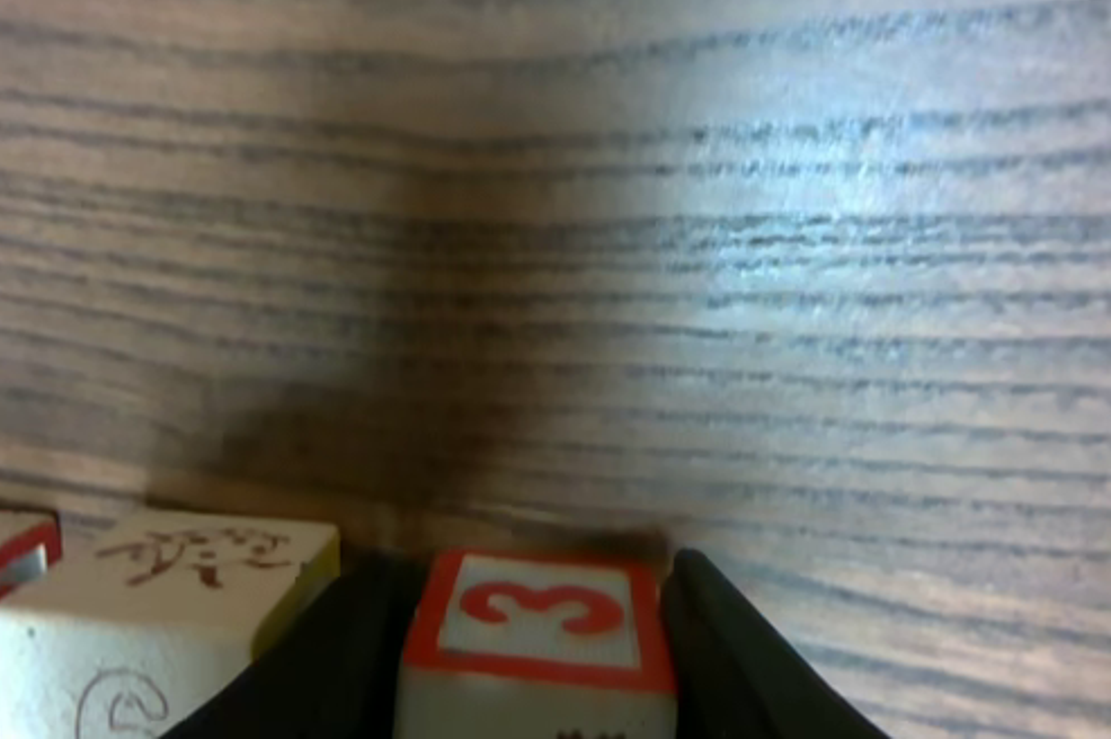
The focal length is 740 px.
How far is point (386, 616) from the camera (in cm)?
8.7
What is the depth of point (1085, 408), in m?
0.095
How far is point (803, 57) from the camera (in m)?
0.092
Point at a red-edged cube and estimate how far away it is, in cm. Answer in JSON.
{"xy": [535, 661], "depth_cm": 7.4}
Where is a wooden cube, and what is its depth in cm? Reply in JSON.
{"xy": [122, 638], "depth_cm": 7.9}
